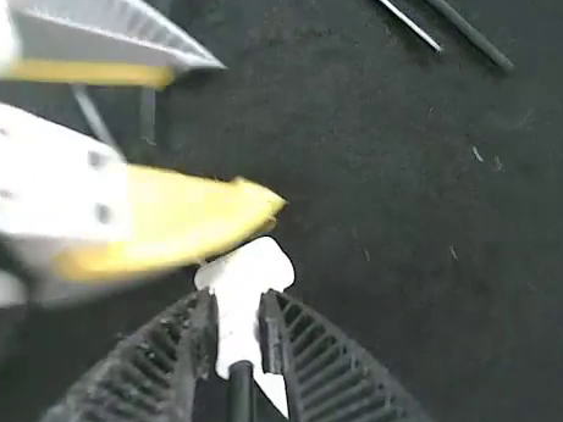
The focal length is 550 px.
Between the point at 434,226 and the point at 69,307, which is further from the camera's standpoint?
the point at 434,226

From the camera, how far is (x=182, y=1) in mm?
226

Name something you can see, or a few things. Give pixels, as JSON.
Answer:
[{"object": "small white plug", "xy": [244, 268]}]

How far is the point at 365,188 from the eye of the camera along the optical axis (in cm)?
22.9

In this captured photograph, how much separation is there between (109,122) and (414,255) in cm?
13.3

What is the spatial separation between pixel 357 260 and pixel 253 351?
10.8cm

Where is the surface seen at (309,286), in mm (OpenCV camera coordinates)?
(11, 30, 220)

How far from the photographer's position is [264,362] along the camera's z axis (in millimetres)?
117

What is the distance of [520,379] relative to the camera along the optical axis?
23.0 cm

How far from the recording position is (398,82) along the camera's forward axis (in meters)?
0.238

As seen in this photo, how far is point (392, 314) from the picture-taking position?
0.224 metres

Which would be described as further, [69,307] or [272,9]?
[272,9]

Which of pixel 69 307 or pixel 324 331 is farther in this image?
pixel 69 307

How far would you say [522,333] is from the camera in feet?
0.763

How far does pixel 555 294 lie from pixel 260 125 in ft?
0.473

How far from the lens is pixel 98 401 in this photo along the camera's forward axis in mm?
90

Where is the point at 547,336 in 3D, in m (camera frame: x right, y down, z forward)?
(0.112, 0.053, 0.234)

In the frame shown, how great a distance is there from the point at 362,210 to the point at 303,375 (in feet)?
0.442
